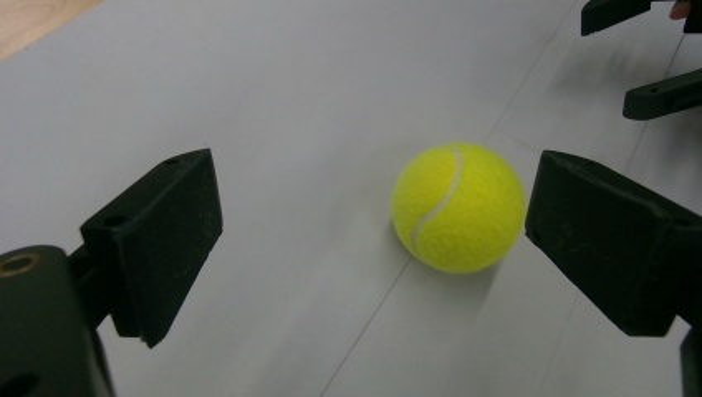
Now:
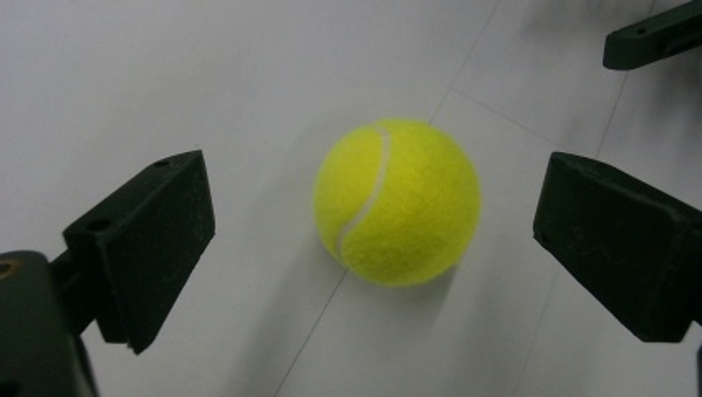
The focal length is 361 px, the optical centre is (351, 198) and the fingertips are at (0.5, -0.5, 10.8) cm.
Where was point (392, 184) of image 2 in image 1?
[463, 187]
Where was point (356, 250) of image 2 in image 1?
[431, 236]
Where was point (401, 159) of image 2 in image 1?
[471, 170]
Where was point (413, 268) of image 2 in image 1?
[473, 254]
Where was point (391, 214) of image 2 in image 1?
[462, 209]
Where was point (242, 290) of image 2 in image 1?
[321, 271]
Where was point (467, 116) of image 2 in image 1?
[509, 151]
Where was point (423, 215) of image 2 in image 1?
[485, 212]
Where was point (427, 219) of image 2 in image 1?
[489, 214]
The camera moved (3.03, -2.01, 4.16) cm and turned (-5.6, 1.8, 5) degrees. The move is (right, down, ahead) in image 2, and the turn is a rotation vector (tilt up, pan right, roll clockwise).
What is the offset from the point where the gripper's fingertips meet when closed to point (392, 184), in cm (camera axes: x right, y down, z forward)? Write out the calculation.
In image 1: (463, 187)
Lens distortion: small
With the camera's turn undone = (463, 187) rotated by (5.6, -1.8, -5) degrees = (449, 143)
Parallax in x = 449 - 392 = 57 px
Pixels from centre = 449 - 351 = 98 px
Depth = (focal length · move right - pixels from centre · move ahead) / parallax = (361 · 3.03 - 98 · 4.16) / 57 = (1093.83 - 407.68) / 57 = 686.15 / 57 = 12.0 cm
Right of the camera = (x - centre x) · depth / focal length = (392 - 351) · 12.0 / 361 = 1.4 cm
Down from the camera = (y - centre y) · depth / focal length = (184 - 198) · 12.0 / 361 = -0.5 cm
From the fingertips = (right, down, depth) - fingertips = (1.4, -0.5, 12.0) - (0.5, -0.5, 10.8) = (0.9, 0.0, 1.2) cm
Between the fingers? maybe
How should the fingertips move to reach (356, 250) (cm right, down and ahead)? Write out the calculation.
In image 1: (431, 236)
Lens distortion: small
With the camera's turn undone = (431, 236) rotated by (5.6, -1.8, -5) degrees = (420, 194)
Parallax in x = 420 - 356 = 64 px
Pixels from centre = 420 - 351 = 69 px
Depth = (focal length · move right - pixels from centre · move ahead) / parallax = (361 · 3.03 - 69 · 4.16) / 64 = (1093.83 - 287.04) / 64 = 806.79 / 64 = 12.6 cm
Right of the camera = (x - centre x) · depth / focal length = (356 - 351) · 12.6 / 361 = 0.2 cm
Down from the camera = (y - centre y) · depth / focal length = (250 - 198) · 12.6 / 361 = 1.8 cm
From the fingertips = (right, down, depth) - fingertips = (0.2, 1.8, 12.6) - (0.5, -0.5, 10.8) = (-0.3, 2.3, 1.8) cm
Between the fingers? no
